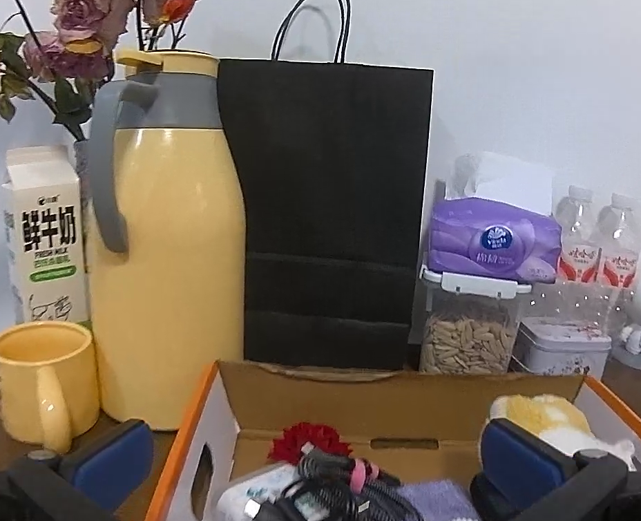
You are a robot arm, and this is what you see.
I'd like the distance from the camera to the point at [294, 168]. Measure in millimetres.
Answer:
511
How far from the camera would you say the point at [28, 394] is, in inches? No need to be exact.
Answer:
13
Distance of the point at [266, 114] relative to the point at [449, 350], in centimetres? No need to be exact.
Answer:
31
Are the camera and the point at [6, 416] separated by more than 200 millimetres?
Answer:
yep
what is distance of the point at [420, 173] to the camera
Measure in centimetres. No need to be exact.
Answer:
49
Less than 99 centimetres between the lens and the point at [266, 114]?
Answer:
yep
